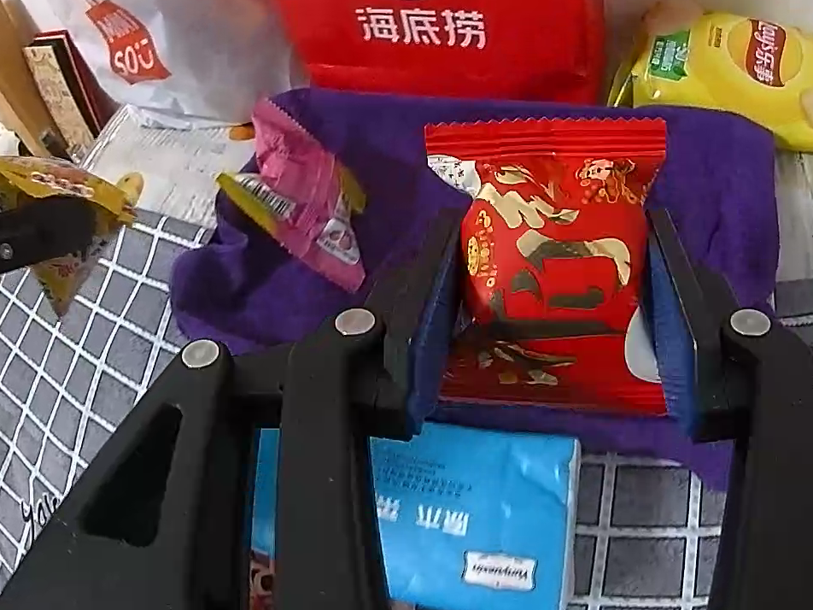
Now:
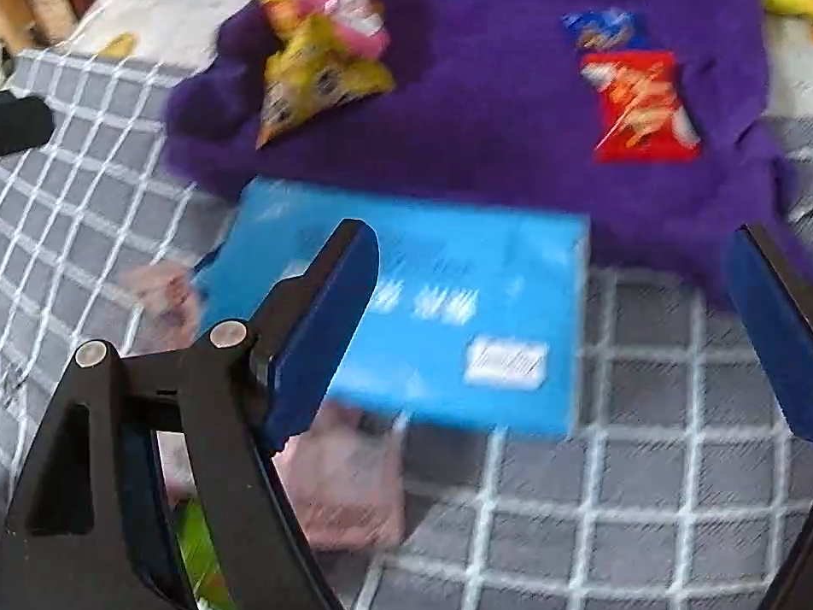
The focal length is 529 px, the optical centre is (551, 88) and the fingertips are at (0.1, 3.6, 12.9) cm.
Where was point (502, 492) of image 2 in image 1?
out of view
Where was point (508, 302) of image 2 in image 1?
[502, 517]
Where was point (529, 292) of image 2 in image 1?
[520, 513]
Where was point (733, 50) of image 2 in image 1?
[741, 209]
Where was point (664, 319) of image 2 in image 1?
[662, 501]
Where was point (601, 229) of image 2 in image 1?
[596, 433]
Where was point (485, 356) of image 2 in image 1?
[480, 565]
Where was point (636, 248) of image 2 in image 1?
[634, 445]
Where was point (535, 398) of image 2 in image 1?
[529, 596]
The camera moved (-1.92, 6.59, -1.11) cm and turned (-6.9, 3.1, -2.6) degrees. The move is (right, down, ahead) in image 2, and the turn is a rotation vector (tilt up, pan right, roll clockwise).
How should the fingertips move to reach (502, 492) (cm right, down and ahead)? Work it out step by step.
In image 1: out of view, so can't triangulate
Depth by eye ≈ 17.2 cm
Right of the camera ≈ -2.1 cm
Down from the camera ≈ 16.8 cm
Offset = (right, down, depth) - fingertips = (-2.1, 16.8, 17.2) - (0.1, 3.6, 12.9) = (-2.2, 13.2, 4.3) cm
If I closed now, would that point be between the fingertips? no
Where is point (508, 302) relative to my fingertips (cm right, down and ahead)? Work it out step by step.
In image 1: (502, 517)
Lens distortion: too large to triangulate
Depth by eye ≈ 17.6 cm
Right of the camera ≈ -1.5 cm
Down from the camera ≈ 7.6 cm
Offset = (right, down, depth) - fingertips = (-1.5, 7.6, 17.6) - (0.1, 3.6, 12.9) = (-1.6, 4.0, 4.7) cm
If I closed now, would that point be between the fingertips? no
